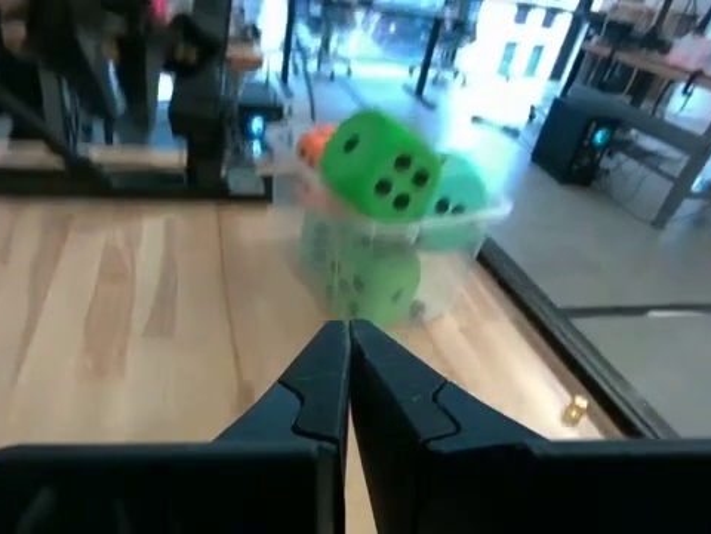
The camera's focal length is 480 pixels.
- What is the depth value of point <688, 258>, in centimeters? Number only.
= 283.8
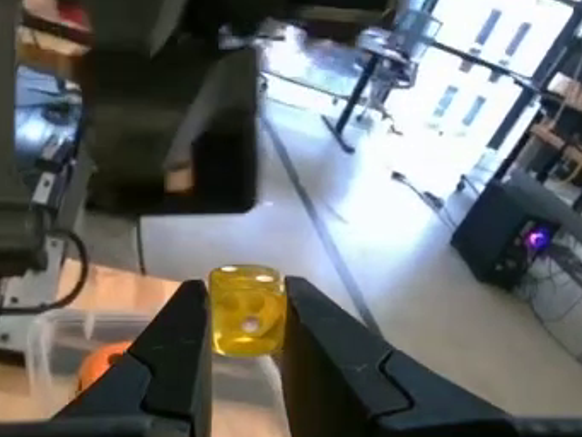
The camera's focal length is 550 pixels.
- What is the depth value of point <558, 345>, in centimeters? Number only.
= 312.1
